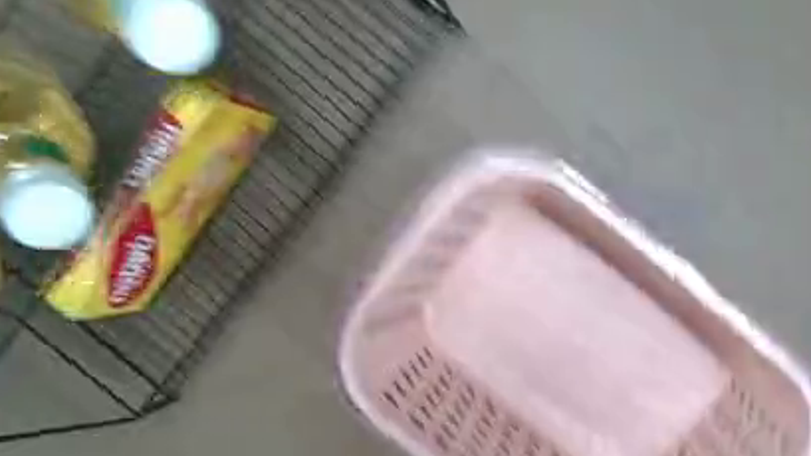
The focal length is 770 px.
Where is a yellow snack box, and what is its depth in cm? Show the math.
Pixel: (205, 133)
Opposite edges: (84, 318), (230, 92)
Size in pixels = √((230 − 84)² + (318 − 92)²) = 269 px
Actual size ≈ 20.2 cm
Distance = focal length × actual size / size in pixels = 770 × 20.2 / 269 = 57.8 cm
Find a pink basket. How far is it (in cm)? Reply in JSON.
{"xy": [552, 361], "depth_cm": 63.3}
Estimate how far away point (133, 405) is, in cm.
65.7
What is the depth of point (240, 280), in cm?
64.0
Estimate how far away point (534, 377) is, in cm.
63.6
